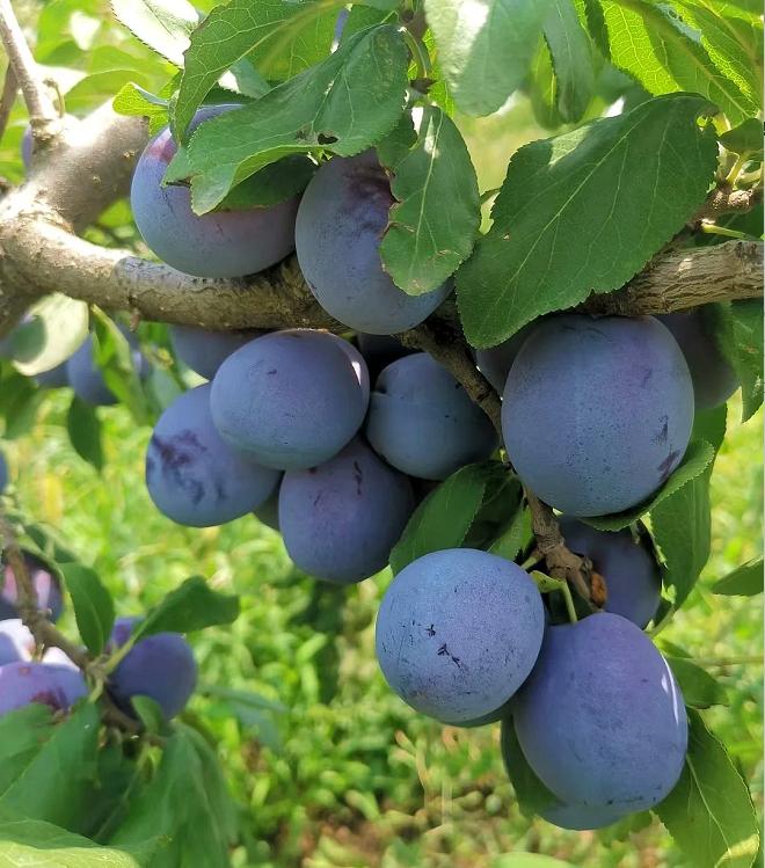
Operator: i wonder if the plum at (602, 716) is wider than 2.2 cm
(Y/N)
Robot: Y
Operator: What does the green leaf at (584, 214) measure across?
Robot: 4.0 cm
Operator: how long the green leaf at (584, 214) is?
Robot: 7.8 cm
Operator: In the actual world, the green leaf at (584, 214) is how far from the plum at (602, 716)?
Robot: 12.6 cm
Operator: Give me the range from the camera to the plum at (602, 716).
Robot: 34.0 cm
